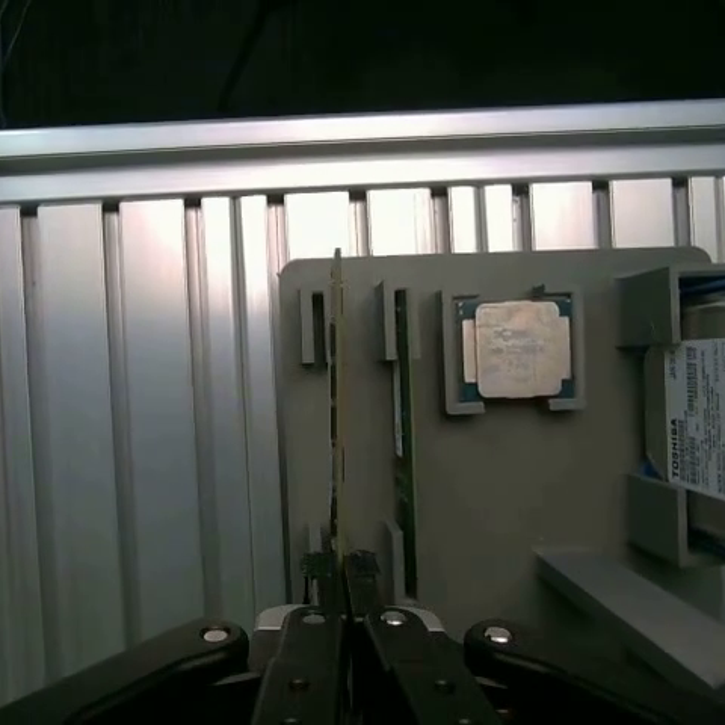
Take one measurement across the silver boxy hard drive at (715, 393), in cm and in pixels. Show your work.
True span: about 9.9 cm
Edge pixels: (715, 283), (715, 535)
Span in the image = 535 - 283 = 252 px
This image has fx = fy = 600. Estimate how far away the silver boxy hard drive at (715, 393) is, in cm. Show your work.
Distance = focal length * true span / span in the image = 600 * 9.9 / 252 = 23.6 cm
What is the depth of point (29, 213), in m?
0.291
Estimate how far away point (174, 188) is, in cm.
28.8
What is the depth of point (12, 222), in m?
0.287
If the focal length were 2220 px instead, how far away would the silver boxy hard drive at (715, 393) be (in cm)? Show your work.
Distance = focal length * true span / span in the image = 2220 * 9.9 / 252 = 87.2 cm
